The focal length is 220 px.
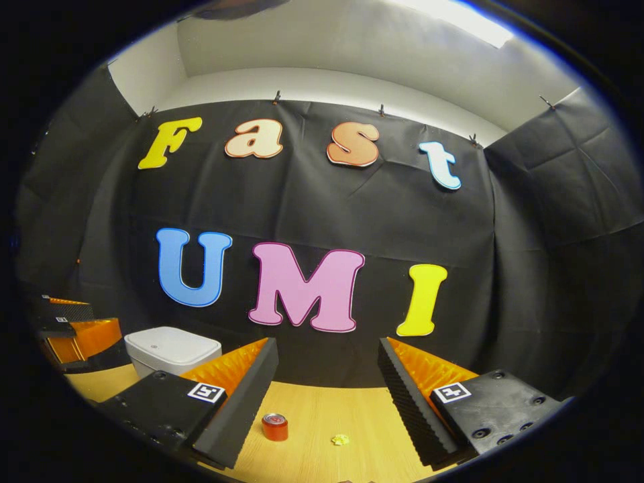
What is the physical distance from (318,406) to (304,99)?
1.529 metres

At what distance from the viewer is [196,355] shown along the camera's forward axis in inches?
13.49

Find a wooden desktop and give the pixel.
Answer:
(319, 409)

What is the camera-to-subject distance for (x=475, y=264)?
27.69 inches

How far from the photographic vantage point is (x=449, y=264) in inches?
27.19

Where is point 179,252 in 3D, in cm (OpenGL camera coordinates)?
(-50.8, -4.2, -64.3)

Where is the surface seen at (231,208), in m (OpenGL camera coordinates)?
(-0.312, 0.128, -0.684)

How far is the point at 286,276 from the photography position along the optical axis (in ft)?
2.153

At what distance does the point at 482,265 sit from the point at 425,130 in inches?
30.07

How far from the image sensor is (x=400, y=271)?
0.674 metres

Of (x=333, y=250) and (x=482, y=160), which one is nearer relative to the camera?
(x=333, y=250)

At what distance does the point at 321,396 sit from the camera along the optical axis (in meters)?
0.591

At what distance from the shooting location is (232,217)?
680mm

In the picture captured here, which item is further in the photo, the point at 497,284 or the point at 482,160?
the point at 482,160

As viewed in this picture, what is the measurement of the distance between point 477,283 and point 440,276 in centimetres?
21.4

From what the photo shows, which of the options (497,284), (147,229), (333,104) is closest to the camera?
(147,229)

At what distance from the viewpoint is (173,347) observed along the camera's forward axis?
0.346 m

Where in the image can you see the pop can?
[276, 427]

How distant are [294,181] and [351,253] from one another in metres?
0.340
